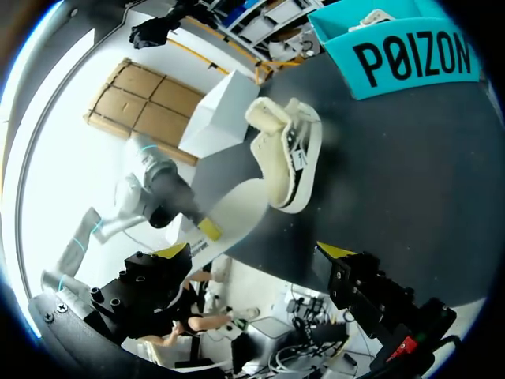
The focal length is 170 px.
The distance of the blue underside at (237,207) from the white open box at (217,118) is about 34.2 cm.
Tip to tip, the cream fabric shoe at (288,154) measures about 19.1 cm.
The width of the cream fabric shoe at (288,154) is 13.2 cm.
